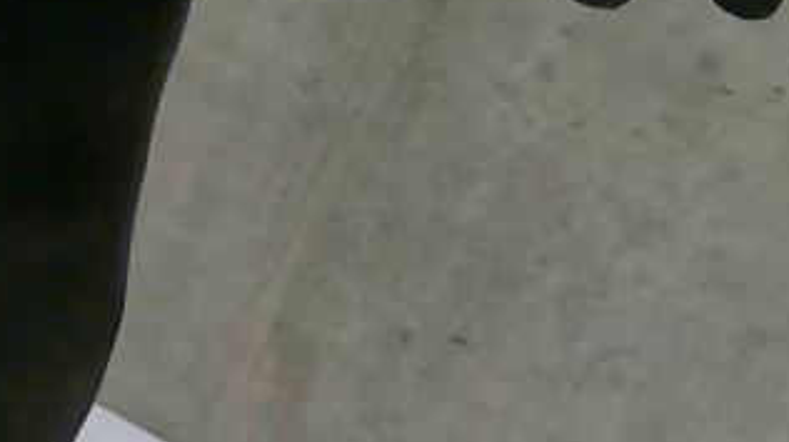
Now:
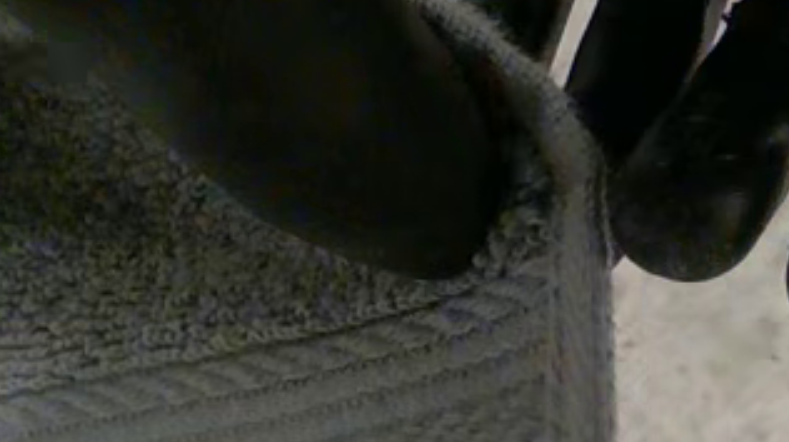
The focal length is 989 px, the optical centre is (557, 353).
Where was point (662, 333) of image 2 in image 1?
[607, 102]
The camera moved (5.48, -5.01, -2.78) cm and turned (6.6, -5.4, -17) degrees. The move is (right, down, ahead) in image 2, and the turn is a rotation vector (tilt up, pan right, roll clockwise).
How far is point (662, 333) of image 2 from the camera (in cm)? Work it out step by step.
In image 1: (607, 102)
Lens distortion: small
Corrected for the turn = (607, 102) rotated by (-6.6, 5.4, 17) degrees = (752, 255)
Parallax in x = 752 - 662 = 90 px
Pixels from centre = 752 - 557 = 195 px
Depth = (focal length · move right - pixels from centre · move ahead) / parallax = (989 · 5.48 - 195 · (-2.78)) / 90 = (5419.72 - (-542.1)) / 90 = 5961.82 / 90 = 66.2 cm
